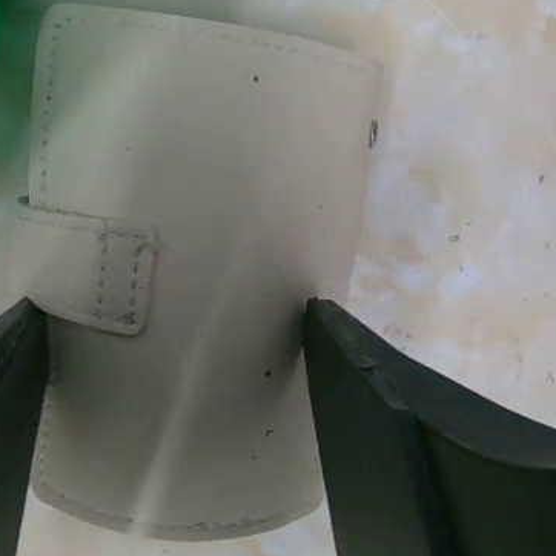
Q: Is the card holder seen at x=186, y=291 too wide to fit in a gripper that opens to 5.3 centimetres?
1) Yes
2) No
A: 1
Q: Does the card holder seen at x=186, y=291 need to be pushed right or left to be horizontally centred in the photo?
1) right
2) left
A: 1
